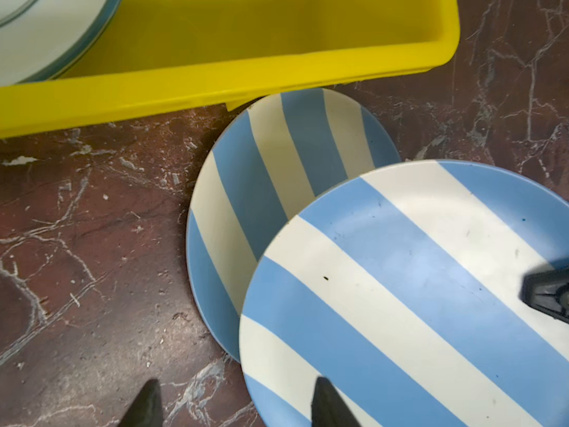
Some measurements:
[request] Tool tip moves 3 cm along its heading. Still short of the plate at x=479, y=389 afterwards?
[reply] yes
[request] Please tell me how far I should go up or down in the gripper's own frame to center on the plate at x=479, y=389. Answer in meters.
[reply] down: 0.097 m
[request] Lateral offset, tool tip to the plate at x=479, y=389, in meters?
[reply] right: 0.141 m
